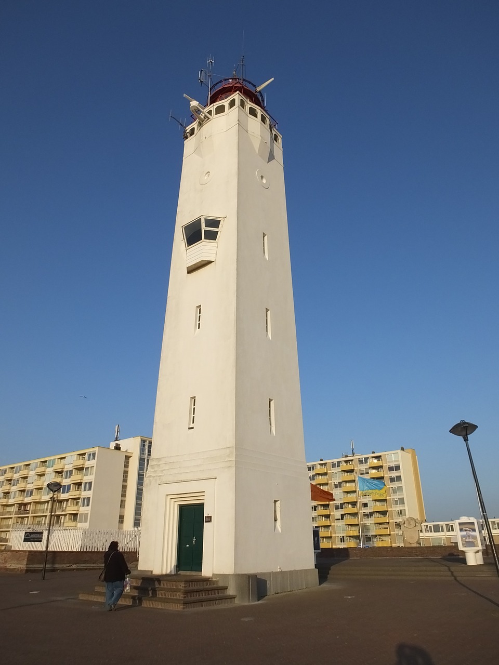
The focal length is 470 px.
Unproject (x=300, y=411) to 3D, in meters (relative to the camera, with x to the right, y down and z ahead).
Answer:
(2.31, 3.61, 21.38)

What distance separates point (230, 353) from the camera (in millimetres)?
18438

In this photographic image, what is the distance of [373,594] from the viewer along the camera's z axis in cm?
1564

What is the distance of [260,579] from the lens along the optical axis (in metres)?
16.1

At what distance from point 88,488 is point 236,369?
69.0m

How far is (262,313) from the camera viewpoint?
20875mm

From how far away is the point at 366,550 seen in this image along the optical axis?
33.8 meters

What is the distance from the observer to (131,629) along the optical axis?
10.2m

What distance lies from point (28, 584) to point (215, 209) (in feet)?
58.9

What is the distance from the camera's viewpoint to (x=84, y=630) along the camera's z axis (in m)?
10.0

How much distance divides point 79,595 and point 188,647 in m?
8.84

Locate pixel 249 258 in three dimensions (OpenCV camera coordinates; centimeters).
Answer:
(-1, -333, 2111)

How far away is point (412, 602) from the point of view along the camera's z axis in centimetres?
1350

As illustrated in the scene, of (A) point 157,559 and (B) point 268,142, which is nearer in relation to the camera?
(A) point 157,559

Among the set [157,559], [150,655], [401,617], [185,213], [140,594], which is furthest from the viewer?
[185,213]

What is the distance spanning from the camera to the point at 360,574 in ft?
73.4

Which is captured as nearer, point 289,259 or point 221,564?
point 221,564

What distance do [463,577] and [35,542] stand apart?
21733 millimetres

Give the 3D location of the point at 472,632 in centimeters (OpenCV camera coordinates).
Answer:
(452, 608, 952)

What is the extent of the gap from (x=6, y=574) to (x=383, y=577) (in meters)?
18.0

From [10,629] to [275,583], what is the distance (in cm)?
949

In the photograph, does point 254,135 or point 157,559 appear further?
point 254,135

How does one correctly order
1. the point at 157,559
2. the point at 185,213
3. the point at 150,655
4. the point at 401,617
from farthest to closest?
the point at 185,213
the point at 157,559
the point at 401,617
the point at 150,655
